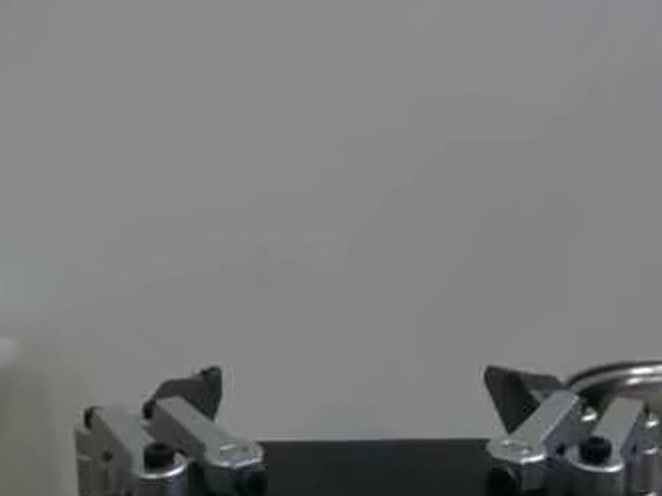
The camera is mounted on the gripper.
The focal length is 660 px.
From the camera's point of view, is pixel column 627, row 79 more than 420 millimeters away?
yep
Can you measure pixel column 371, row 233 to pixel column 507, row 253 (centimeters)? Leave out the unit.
13.6
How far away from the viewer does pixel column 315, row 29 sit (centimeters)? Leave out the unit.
64.0
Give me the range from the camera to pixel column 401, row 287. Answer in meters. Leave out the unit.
0.654
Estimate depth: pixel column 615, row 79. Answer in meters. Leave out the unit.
0.639
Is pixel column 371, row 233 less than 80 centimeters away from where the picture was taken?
yep
